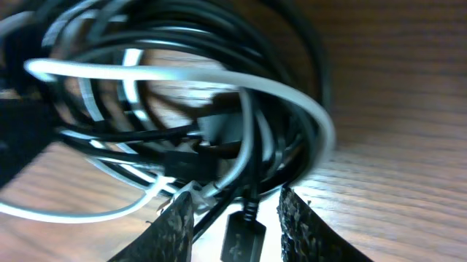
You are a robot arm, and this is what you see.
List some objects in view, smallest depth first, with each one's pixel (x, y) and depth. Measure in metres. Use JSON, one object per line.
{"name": "black cable", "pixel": [293, 14], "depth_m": 0.076}
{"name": "black cable connector", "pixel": [244, 240], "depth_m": 0.085}
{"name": "black cable connector", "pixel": [250, 208], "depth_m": 0.088}
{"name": "black cable", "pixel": [255, 167], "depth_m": 0.088}
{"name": "black cable", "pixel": [236, 190], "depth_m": 0.092}
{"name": "black cable connector", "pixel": [220, 128], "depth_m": 0.093}
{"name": "black cable connector", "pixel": [201, 168], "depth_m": 0.093}
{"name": "black cable", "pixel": [185, 131], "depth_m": 0.098}
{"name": "black cable", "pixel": [104, 155], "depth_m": 0.099}

